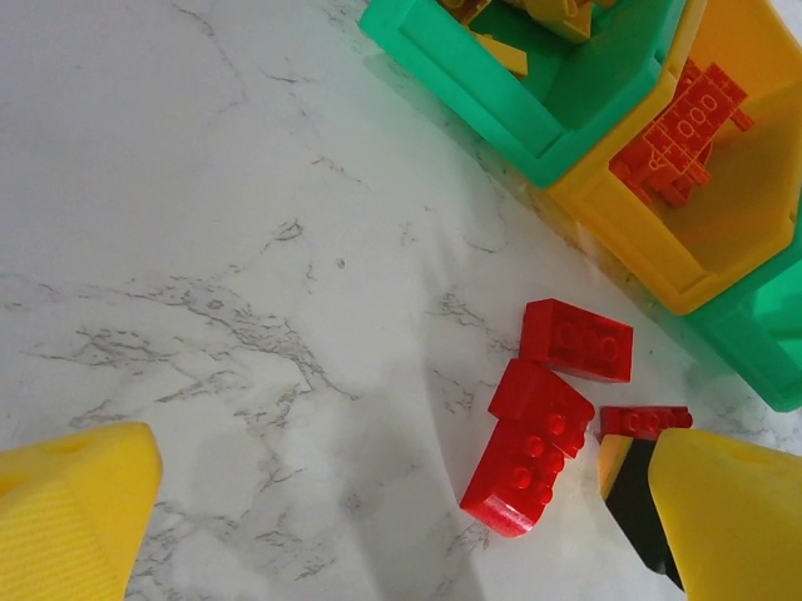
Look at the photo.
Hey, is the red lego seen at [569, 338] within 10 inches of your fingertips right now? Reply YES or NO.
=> YES
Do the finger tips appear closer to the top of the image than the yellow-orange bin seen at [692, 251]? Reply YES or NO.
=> NO
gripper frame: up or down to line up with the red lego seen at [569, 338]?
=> down
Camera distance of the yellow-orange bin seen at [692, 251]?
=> 11.7 inches
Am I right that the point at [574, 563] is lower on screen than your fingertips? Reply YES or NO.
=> YES
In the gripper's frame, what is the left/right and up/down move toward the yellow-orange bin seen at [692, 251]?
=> right 6.8 inches; down 1.9 inches
